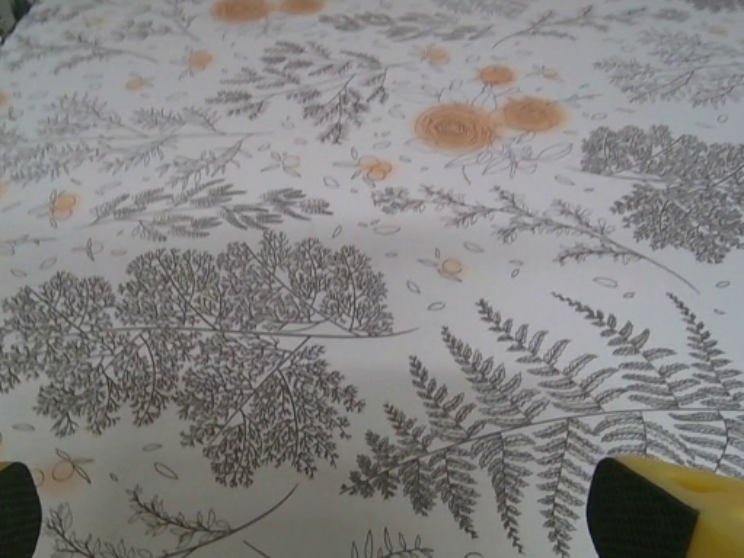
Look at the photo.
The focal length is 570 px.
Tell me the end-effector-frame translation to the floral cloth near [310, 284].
Right by 2 mm, down by 29 mm and forward by 133 mm

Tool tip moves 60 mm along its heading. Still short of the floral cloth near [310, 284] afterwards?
Yes

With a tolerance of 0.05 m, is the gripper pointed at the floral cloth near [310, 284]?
Yes

